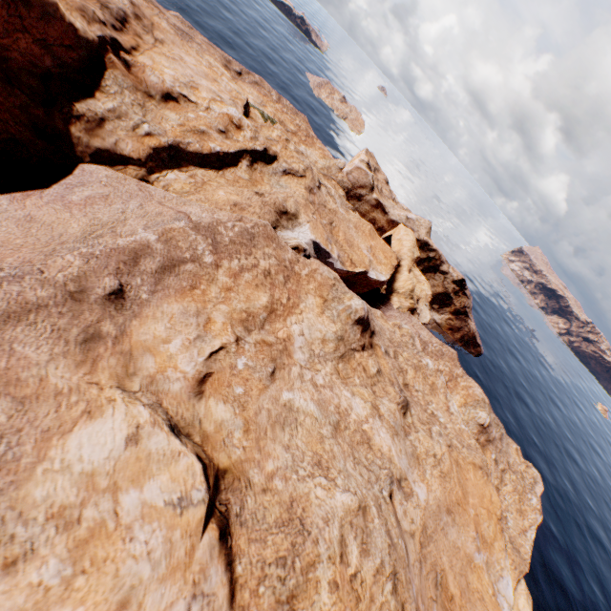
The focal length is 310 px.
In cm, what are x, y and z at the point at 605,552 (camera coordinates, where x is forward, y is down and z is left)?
(6191, 5001, -6084)

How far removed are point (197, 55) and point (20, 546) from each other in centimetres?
4870

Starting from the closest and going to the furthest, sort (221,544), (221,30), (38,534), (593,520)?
(38,534)
(221,544)
(593,520)
(221,30)

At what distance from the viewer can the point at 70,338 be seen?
1308cm

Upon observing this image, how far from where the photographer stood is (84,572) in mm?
9734

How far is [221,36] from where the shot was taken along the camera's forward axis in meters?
77.6

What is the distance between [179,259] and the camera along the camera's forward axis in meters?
18.6

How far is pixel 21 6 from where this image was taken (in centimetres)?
1736

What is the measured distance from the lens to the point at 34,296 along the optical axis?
12.9 meters

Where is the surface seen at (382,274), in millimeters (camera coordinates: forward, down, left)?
(43500, -4418, -10943)

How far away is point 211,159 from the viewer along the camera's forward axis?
30109 millimetres

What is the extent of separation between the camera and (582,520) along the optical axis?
2474 inches

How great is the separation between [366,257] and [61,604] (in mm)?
40682

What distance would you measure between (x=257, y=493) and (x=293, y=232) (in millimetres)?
22170

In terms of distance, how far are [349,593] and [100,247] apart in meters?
20.4

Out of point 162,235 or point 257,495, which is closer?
point 257,495

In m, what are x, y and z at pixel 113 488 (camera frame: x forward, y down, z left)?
(11.16, 6.68, 7.03)

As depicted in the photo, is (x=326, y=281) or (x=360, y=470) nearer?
(x=360, y=470)

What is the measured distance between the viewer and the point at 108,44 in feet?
83.6

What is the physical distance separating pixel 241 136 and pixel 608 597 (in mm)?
93845

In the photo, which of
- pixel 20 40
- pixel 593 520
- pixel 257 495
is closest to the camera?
pixel 257 495

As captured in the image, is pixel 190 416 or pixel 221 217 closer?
pixel 190 416

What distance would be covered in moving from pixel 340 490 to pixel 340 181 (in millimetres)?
53082
